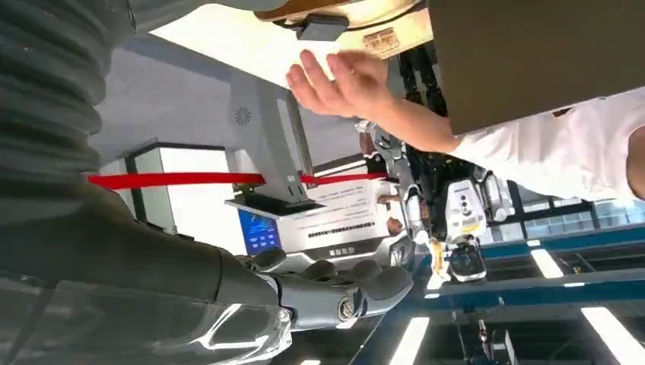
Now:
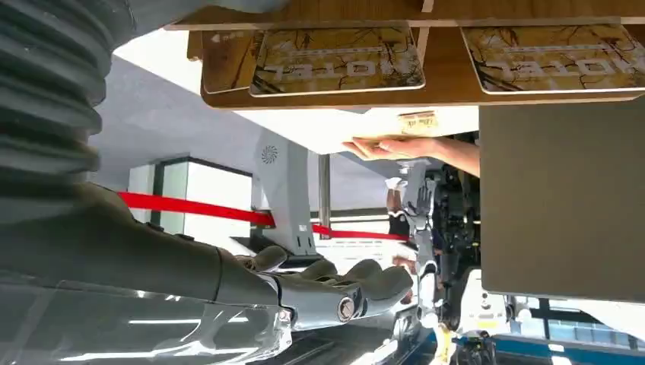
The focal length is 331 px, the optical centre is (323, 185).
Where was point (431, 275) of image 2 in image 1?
[415, 197]
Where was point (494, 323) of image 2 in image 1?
[477, 226]
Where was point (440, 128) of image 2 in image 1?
[400, 45]
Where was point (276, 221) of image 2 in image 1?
[265, 176]
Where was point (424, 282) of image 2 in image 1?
[409, 205]
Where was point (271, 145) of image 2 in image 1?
[243, 107]
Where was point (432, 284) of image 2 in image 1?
[417, 205]
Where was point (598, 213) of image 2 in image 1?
[520, 62]
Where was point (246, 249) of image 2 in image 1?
[243, 207]
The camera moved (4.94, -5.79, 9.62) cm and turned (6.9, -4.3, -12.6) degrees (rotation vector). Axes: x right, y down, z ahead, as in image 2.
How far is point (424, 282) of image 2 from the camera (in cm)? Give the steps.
Same point in image 1: (409, 205)
Lens distortion: small
With the camera's turn undone = (409, 205) rotated by (-6.9, 4.3, 12.6) degrees = (427, 268)
Disparity in y = 268 - 282 = -14 px
Pixels from centre = 268 - 185 = 83 px
Depth = (focal length * move down - pixels from centre * move ahead) / disparity = (331 * (-5.79) - 83 * 9.62) / (-14) = (-1916.49 - 798.46) / (-14) = -2714.95 / (-14) = 193.9 cm
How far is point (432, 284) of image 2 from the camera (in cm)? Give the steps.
Same point in image 1: (417, 205)
Lens distortion: small
With the camera's turn undone = (417, 205) rotated by (-6.9, 4.3, 12.6) degrees = (435, 270)
Disparity in y = 270 - 284 = -14 px
Pixels from centre = 270 - 185 = 85 px
Depth = (focal length * move down - pixels from centre * move ahead) / disparity = (331 * (-5.79) - 85 * 9.62) / (-14) = (-1916.49 - 817.7) / (-14) = -2734.19 / (-14) = 195.3 cm
